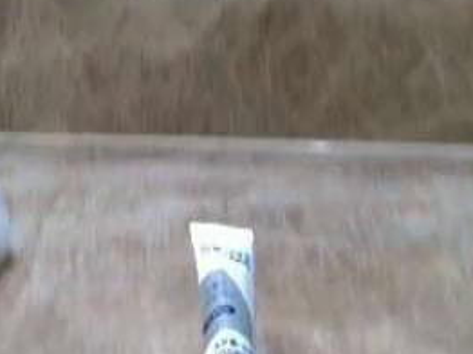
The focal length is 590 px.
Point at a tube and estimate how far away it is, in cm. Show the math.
Pixel: (231, 327)
Edges: (205, 342), (253, 338)
Apparent span = sqrt((253 - 205)^2 + (342 - 338)^2) = 48 px
Actual span ≈ 1.9 cm
Depth = focal length * actual span / apparent span = 590 * 1.9 / 48 = 23.4 cm
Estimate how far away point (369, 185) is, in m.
0.536
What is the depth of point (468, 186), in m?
0.523
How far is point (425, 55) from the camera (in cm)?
56.4
